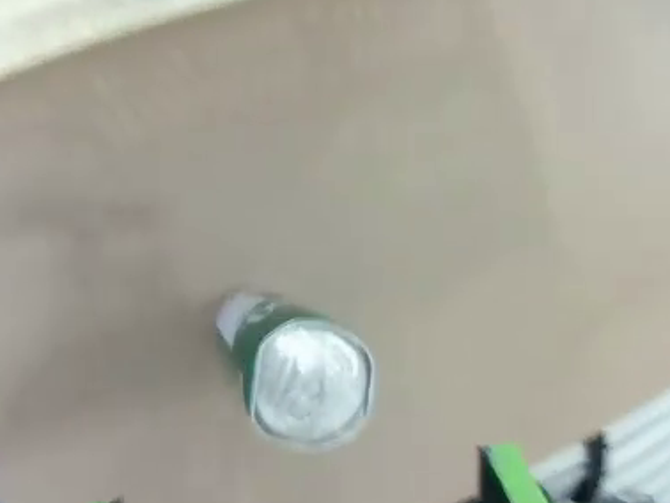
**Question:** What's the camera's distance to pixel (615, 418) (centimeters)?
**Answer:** 43.8 centimeters

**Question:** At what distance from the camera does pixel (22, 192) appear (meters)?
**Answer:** 0.327 meters

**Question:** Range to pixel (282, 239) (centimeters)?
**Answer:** 36.8 centimeters

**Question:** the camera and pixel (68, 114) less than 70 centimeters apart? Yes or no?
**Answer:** yes

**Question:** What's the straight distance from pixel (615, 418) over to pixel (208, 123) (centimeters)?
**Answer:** 35.3 centimeters

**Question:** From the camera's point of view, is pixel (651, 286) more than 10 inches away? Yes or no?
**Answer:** yes

